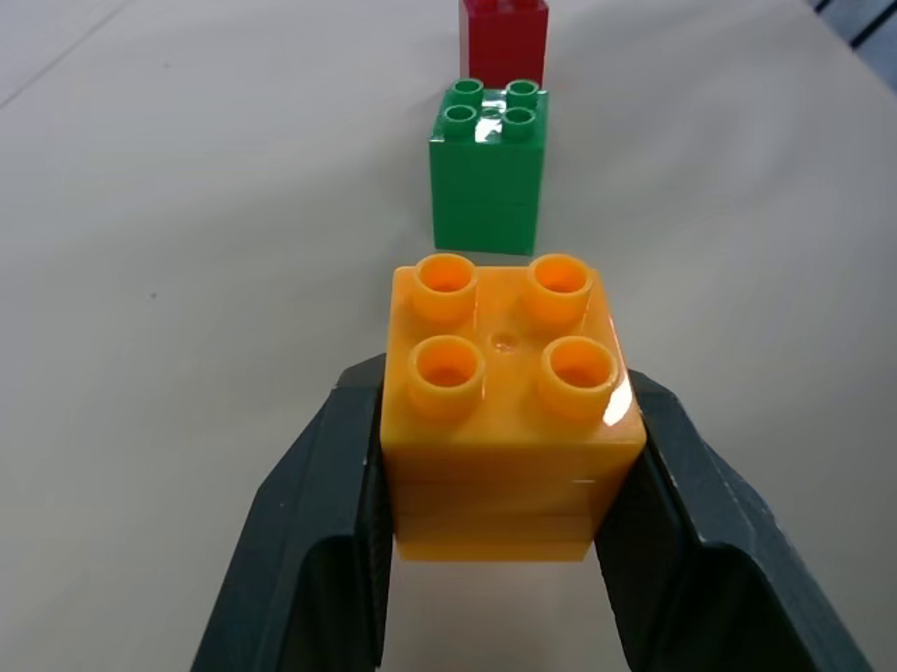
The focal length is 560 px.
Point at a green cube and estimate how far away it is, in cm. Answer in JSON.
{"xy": [487, 140], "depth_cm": 14.8}
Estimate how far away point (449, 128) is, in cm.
14.8
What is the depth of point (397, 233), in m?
0.177
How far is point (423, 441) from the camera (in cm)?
6.6
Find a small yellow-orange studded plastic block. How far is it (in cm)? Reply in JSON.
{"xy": [512, 430], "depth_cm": 6.7}
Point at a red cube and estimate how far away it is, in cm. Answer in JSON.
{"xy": [502, 31], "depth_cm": 19.7}
